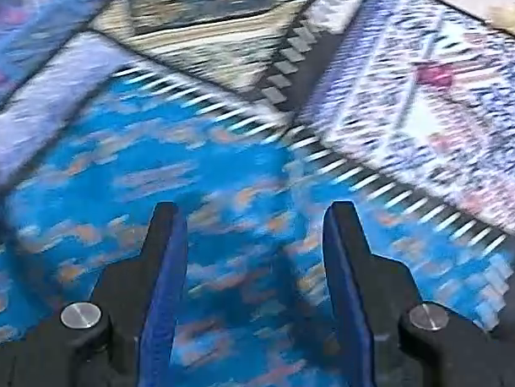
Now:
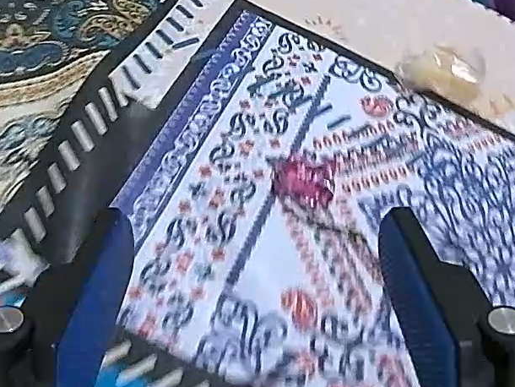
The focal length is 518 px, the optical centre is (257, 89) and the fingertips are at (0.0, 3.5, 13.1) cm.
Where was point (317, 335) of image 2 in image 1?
[453, 160]
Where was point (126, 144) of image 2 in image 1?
[326, 51]
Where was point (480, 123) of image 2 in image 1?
out of view
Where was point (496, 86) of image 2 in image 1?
out of view
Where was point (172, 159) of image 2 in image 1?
[353, 61]
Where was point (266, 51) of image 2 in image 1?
[401, 4]
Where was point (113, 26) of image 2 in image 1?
out of view
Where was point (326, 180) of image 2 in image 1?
[447, 76]
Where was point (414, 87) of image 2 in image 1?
[497, 28]
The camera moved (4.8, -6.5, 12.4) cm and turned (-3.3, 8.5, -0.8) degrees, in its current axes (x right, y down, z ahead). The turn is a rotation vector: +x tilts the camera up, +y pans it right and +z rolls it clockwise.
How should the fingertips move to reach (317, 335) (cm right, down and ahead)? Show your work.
In image 1: (453, 160)
Lens distortion: too large to triangulate
Depth ~ 17.4 cm
Right of the camera ~ 2.2 cm
Down from the camera ~ 9.0 cm
Offset = (right, down, depth) - fingertips = (2.2, 9.0, 17.4) - (0.0, 3.5, 13.1) = (2.2, 5.5, 4.3) cm
Is that point where the fingertips would close? no
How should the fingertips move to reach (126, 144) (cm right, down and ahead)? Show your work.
In image 1: (326, 51)
Lens distortion: small
With the camera's turn undone = (326, 51) rotated by (3.3, -8.5, 0.8) degrees = (250, 22)
Disparity in x = 250 - 126 = 124 px
Pixels from centre = 250 - 257 = -7 px
Depth = (focal length * move right - pixels from centre * move ahead) / disparity = (518 * 4.8 - (-7) * 12.4) / 124 = (2486.4 - (-86.8)) / 124 = 2573.2 / 124 = 20.8 cm
Right of the camera ~ -5.4 cm
Down from the camera ~ 2.3 cm
Offset = (right, down, depth) - fingertips = (-5.4, 2.3, 20.8) - (0.0, 3.5, 13.1) = (-5.4, -1.2, 7.7) cm
Is that point where the fingertips would close? no
